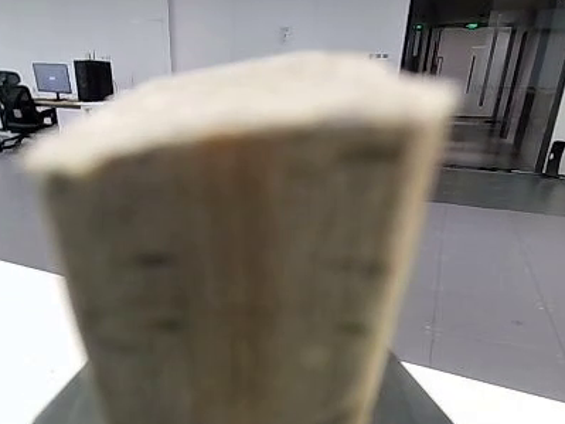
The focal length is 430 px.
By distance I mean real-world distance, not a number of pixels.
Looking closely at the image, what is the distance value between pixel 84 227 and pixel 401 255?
36 mm

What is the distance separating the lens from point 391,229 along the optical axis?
49mm

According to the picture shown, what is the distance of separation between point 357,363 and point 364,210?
19 mm

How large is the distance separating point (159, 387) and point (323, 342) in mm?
21

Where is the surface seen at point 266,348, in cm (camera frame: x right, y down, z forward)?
(-0.2, 1.6, 5.0)

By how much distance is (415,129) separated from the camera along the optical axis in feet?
0.153

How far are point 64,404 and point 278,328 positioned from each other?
0.041 meters

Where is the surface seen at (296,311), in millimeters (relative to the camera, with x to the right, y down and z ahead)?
(2, 12, 49)

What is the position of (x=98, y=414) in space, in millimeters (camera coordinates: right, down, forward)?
(-28, 31, 62)

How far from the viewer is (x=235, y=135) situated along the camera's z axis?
0.148ft

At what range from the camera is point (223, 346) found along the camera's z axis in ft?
0.163

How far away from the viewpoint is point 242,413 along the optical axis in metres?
0.051

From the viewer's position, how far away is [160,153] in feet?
0.147

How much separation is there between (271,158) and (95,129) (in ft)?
0.066

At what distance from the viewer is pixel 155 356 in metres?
0.050

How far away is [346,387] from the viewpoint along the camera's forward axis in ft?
0.172

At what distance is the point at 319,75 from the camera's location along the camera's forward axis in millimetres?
58
